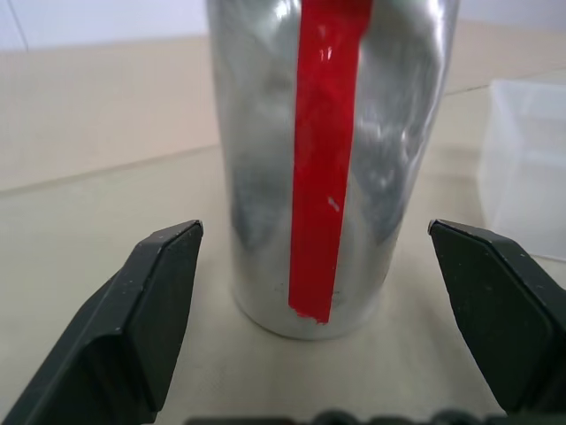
the surface at (164, 395) z-depth	69mm.
lens-to-surface at (386, 332) distance	107mm.
measured depth of the surface at (345, 327)	101mm.
